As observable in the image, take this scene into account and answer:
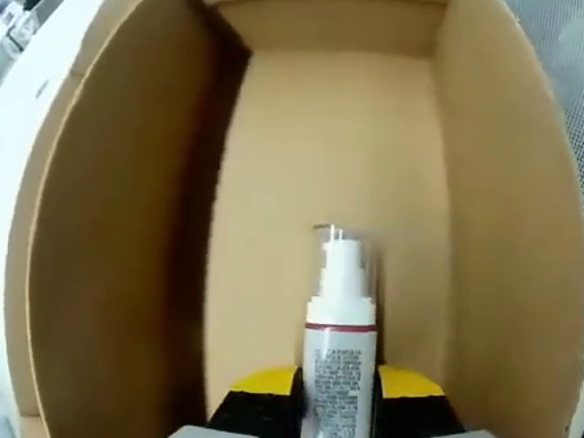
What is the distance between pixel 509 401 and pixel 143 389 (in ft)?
0.485

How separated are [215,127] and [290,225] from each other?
0.255ft

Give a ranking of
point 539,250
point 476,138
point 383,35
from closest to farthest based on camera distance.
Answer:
point 539,250 → point 476,138 → point 383,35

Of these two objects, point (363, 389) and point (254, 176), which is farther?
point (254, 176)

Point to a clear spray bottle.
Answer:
(339,371)

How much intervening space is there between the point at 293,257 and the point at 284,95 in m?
0.097

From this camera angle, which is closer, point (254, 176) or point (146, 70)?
point (146, 70)

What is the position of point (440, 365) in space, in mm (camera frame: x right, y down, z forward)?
(70, 72, 108)

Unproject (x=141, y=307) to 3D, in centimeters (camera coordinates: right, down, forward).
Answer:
(-7.0, 3.8, 11.0)

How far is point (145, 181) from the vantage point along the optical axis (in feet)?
0.381

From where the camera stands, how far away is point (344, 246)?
0.359 ft

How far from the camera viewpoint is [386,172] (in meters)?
0.138

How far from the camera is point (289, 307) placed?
128 millimetres

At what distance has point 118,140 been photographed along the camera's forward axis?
97 millimetres

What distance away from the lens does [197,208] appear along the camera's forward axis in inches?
5.80

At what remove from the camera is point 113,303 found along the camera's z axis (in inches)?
3.68

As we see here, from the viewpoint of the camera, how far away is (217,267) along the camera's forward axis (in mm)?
139

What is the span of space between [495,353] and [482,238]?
0.046 m
